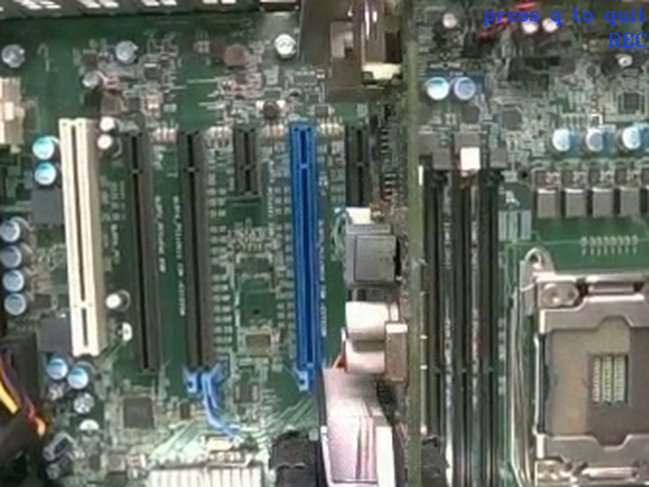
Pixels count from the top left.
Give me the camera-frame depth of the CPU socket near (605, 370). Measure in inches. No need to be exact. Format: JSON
{"value_in": 12}
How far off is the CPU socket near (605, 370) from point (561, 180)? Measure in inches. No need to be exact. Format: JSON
{"value_in": 3}
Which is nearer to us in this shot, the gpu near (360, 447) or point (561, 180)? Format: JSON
{"value": "gpu near (360, 447)"}
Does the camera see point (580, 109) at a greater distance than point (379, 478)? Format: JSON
{"value": true}
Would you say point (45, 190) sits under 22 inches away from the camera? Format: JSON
{"value": true}
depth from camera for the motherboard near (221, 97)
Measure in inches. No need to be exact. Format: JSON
{"value_in": 11}
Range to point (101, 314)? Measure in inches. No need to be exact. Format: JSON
{"value_in": 11}
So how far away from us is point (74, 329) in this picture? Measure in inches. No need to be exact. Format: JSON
{"value_in": 11}
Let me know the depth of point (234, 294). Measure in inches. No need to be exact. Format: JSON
{"value_in": 11}
